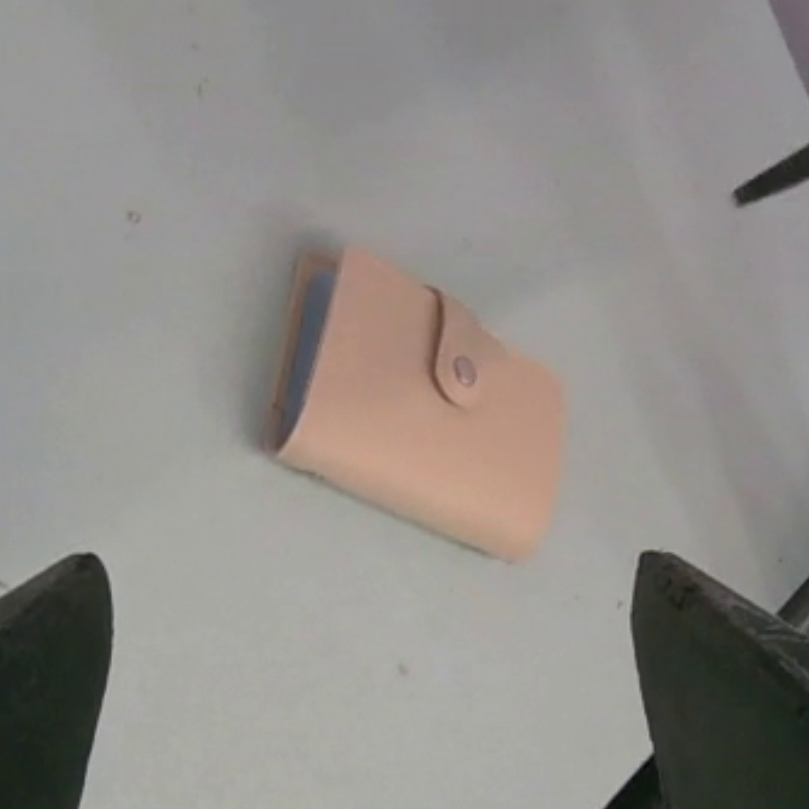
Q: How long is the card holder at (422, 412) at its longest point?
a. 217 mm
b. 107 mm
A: b
